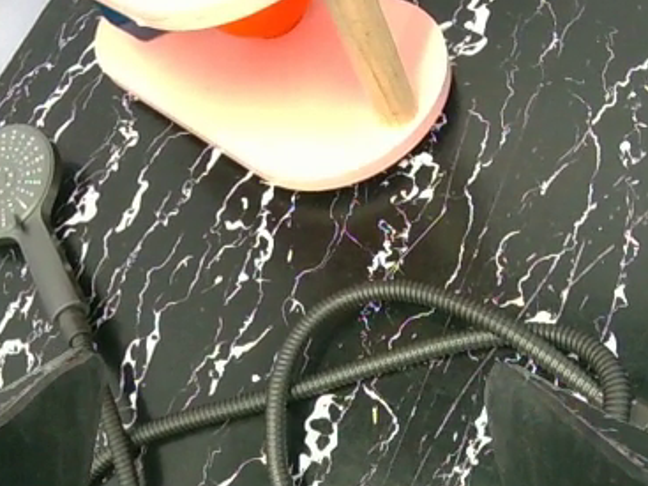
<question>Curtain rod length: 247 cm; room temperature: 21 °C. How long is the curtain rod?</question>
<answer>247 cm</answer>
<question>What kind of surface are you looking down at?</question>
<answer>It is a black surface with a white marble-like vein pattern.</answer>
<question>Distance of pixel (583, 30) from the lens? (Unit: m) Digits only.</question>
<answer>0.519</answer>
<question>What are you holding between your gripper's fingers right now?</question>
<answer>Nothing that can be seen.</answer>
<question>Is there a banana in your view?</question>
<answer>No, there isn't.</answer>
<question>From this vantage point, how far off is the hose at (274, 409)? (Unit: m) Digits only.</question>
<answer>0.429</answer>
